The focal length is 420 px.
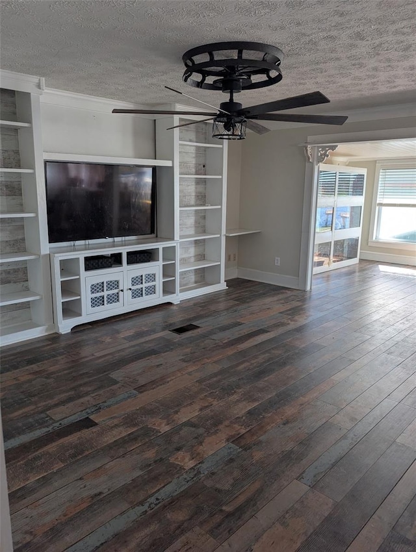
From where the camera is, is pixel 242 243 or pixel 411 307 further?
pixel 242 243

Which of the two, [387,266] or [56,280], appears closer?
[56,280]

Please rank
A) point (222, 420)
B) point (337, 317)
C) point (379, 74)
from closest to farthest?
point (222, 420), point (379, 74), point (337, 317)

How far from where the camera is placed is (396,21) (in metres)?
2.37

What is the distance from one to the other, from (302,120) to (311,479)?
222 centimetres

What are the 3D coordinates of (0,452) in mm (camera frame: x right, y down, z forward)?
(-467, 398, 946)

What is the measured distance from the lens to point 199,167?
227 inches

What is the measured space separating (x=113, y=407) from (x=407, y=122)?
438cm

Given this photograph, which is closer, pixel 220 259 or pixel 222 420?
pixel 222 420

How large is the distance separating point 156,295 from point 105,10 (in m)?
3.26

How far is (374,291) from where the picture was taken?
239 inches

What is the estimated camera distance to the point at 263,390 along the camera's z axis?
3.08 m

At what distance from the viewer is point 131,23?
7.94 ft

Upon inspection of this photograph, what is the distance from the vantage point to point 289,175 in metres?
5.98

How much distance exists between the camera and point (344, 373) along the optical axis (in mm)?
3352

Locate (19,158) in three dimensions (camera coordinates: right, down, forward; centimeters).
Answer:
(-179, -112, 398)

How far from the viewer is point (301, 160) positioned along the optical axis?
229 inches

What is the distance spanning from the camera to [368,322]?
466 cm

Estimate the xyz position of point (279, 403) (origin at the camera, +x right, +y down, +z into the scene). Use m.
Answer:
(0.49, 0.88, 2.90)

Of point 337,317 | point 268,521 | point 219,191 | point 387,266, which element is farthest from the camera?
point 387,266

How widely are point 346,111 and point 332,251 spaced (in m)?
3.17

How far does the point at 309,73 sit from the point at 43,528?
11.7 ft

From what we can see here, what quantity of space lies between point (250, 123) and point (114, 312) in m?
2.52
